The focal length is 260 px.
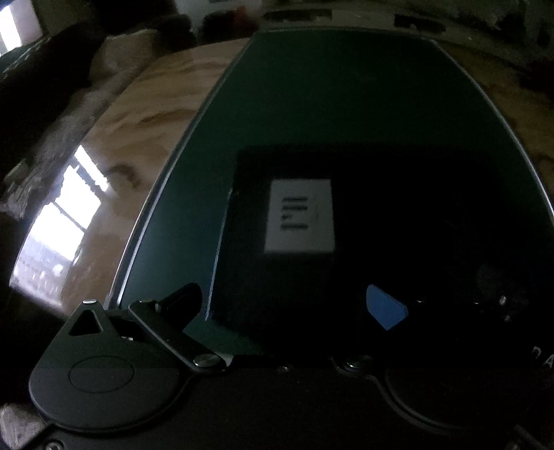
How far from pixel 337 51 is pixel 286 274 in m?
0.554

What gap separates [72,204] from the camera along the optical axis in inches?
13.54

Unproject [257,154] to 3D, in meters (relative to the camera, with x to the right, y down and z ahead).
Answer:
(-0.024, -0.064, 0.237)

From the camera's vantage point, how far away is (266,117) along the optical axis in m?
0.365

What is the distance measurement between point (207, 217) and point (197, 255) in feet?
0.150

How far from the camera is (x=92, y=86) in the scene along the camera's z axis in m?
0.961

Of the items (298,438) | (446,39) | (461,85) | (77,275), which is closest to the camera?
(298,438)

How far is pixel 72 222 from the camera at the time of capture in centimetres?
32.0

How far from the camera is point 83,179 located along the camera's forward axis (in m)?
0.377

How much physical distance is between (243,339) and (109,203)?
1.027 feet

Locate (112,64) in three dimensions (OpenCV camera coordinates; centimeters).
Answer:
(-92.0, -85.5, 97.1)

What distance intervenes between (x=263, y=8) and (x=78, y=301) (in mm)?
2102

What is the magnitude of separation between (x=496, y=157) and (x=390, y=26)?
1744 millimetres

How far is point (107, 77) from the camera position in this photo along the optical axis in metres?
0.986

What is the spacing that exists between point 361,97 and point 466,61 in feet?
1.626

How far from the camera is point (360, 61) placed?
0.455 m

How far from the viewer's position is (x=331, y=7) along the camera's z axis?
4.375ft

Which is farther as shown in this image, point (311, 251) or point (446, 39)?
point (446, 39)

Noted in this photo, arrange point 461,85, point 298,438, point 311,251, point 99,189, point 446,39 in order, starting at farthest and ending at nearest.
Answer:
point 446,39 → point 461,85 → point 99,189 → point 311,251 → point 298,438

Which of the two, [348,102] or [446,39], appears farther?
[446,39]

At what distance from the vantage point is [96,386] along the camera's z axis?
40 millimetres

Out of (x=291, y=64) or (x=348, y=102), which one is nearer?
(x=348, y=102)

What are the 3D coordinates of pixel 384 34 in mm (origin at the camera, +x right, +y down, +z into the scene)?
(299, -554, 570)
